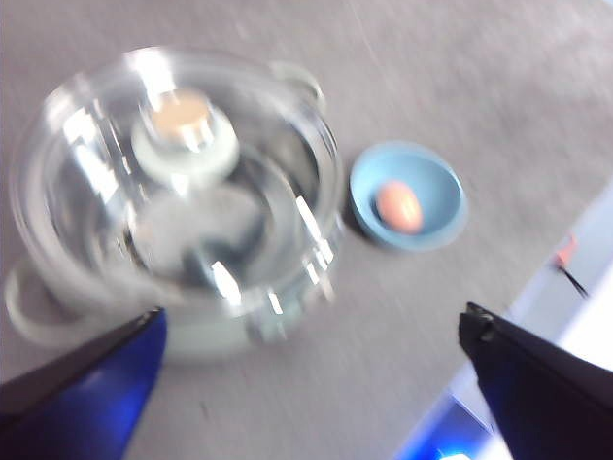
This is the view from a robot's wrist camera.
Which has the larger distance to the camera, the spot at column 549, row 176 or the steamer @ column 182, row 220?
The spot at column 549, row 176
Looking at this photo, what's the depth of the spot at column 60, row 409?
5.9 cm
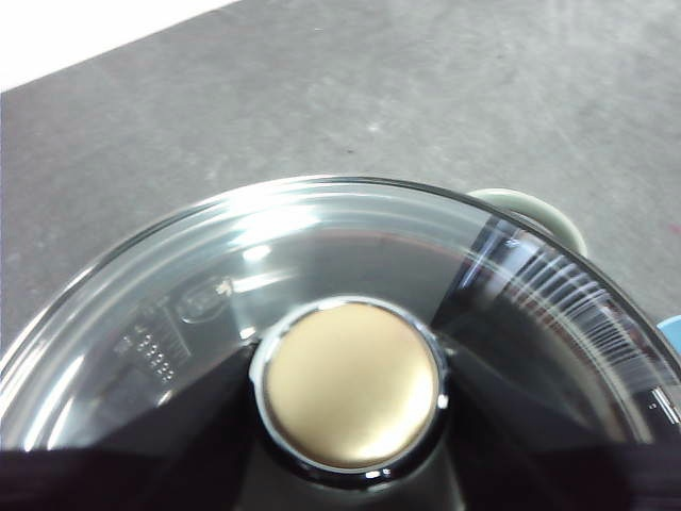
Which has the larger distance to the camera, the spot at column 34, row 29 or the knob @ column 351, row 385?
The spot at column 34, row 29
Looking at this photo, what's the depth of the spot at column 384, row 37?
55.5 cm
